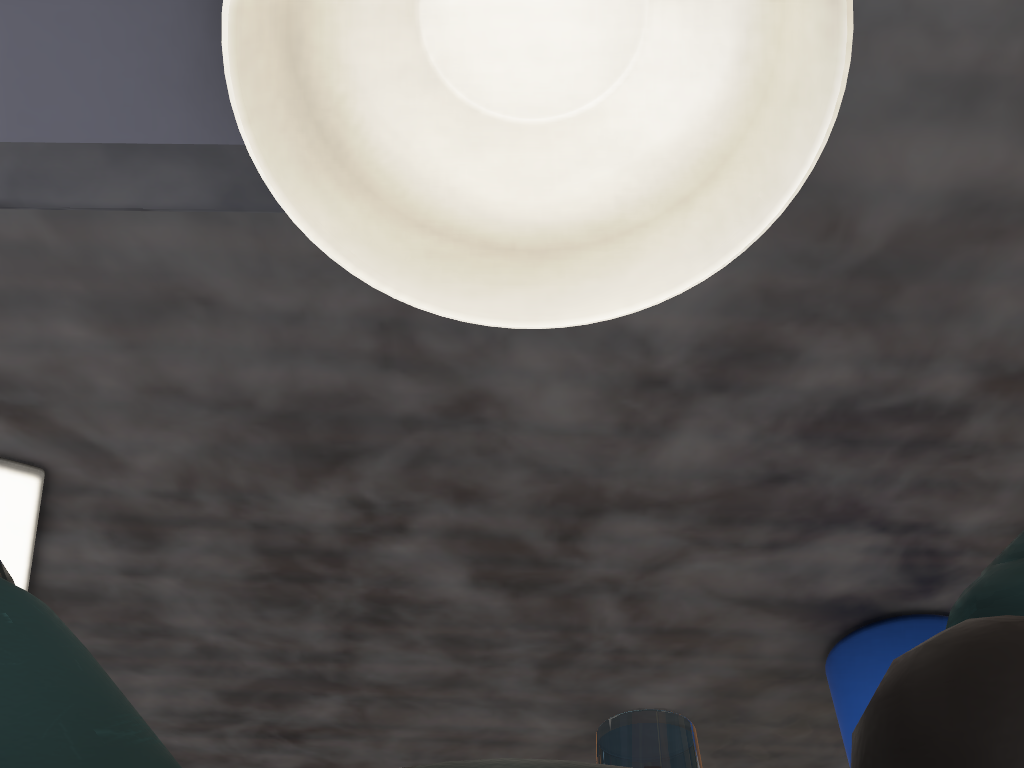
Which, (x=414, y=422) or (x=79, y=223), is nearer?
(x=79, y=223)

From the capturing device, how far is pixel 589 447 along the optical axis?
0.395 meters

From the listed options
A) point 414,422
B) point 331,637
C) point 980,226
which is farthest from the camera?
point 331,637

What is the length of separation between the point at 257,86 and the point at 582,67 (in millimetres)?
95

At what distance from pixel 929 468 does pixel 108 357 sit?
0.346m

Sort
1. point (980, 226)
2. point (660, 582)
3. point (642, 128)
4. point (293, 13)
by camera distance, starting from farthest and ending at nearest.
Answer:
point (660, 582), point (980, 226), point (642, 128), point (293, 13)

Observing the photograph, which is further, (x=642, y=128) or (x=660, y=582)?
(x=660, y=582)

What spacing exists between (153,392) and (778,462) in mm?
265

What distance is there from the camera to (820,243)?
0.321 metres

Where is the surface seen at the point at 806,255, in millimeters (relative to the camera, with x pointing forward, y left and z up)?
(324, -104, 45)

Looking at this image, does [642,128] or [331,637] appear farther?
[331,637]

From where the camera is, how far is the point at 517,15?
25.9 centimetres

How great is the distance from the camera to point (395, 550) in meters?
0.448

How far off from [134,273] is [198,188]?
6.3 centimetres

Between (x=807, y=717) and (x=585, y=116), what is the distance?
0.431 m

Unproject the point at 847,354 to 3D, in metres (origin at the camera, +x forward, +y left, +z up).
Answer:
(0.356, -0.130, 0.011)

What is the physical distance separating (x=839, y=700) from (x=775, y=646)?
41 millimetres

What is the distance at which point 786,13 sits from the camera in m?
0.233

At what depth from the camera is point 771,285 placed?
33.4 cm

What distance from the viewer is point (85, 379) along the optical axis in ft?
1.214

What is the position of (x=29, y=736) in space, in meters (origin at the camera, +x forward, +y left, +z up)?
(0.075, 0.039, -0.029)

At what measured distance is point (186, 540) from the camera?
0.444 meters

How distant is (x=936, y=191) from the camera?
1.003 ft
